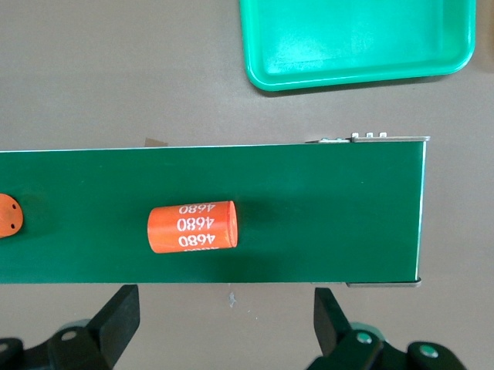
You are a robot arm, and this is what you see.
The orange cylinder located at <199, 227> stays where it is. Does the green tray located at <311, 42> need to move up or down in the image to get there?
=> down
Would a person carrying the orange cylinder over to the green tray located at <311, 42> have to move it toward the right or the left side of the photo?
=> right
Determine whether a 0.16 m forward translation of the gripper moves the fingertips beyond the point level with the green tray located at <311, 42>. Yes or no?
=> no
